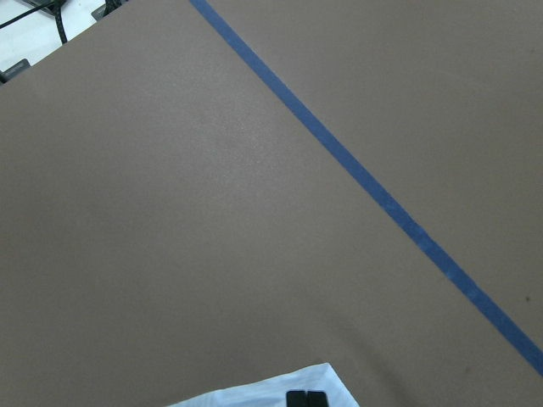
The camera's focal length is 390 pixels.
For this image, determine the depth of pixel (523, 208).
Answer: I'd estimate 24.2 cm.
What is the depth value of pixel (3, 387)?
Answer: Depth: 23.0 cm.
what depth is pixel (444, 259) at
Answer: Roughly 23.6 cm from the viewpoint.
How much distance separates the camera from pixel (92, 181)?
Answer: Close to 26.7 cm.
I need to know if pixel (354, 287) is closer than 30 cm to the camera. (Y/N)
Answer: Y.
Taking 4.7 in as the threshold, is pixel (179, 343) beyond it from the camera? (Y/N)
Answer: Y.
